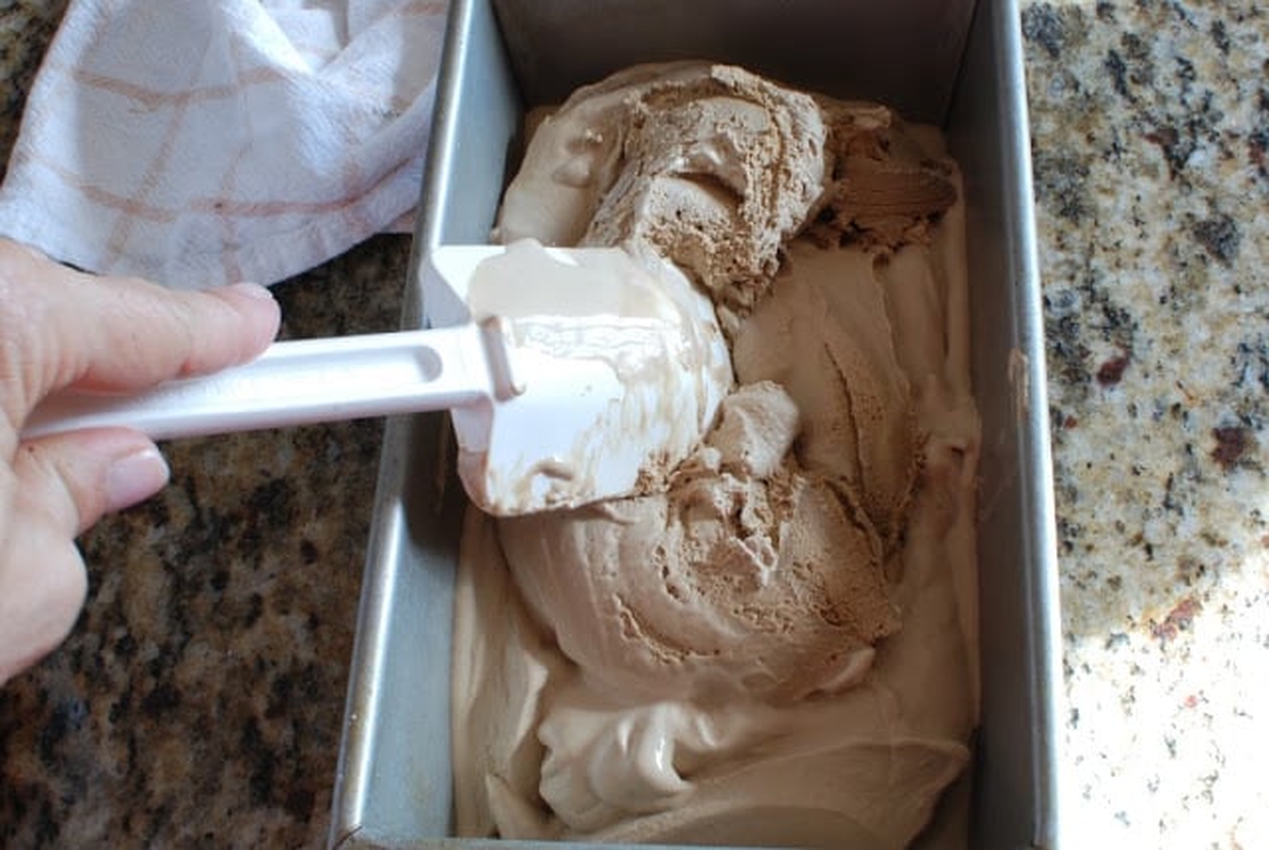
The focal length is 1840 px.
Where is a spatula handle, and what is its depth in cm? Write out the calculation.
Location: (304, 385)
Edge pixels: (26, 425), (506, 361)
Size in the image = √((506 − 26)² + (425 − 361)²) = 484 px
Physical size ≈ 9.6 cm
Distance = focal length × physical size ÷ size in the image = 1840 × 9.6 ÷ 484 = 36.5 cm
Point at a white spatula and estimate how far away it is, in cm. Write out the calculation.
Location: (486, 371)
Edge pixels: (34, 413), (724, 365)
Size in the image = √((724 − 34)² + (413 − 365)²) = 692 px
Physical size ≈ 14.8 cm
Distance = focal length × physical size ÷ size in the image = 1840 × 14.8 ÷ 692 = 39.4 cm
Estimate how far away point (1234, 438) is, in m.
0.459
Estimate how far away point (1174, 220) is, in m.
0.485
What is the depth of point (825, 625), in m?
0.412
